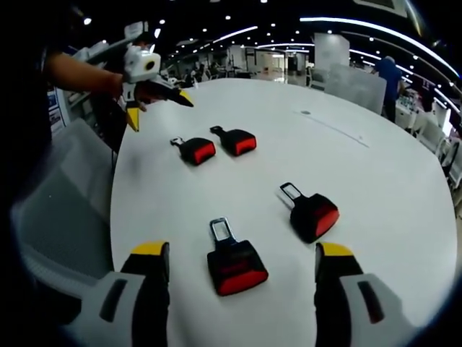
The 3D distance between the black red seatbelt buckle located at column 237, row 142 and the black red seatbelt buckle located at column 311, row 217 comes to 179 mm.
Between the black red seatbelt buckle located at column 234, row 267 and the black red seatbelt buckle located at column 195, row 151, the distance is 203 mm.
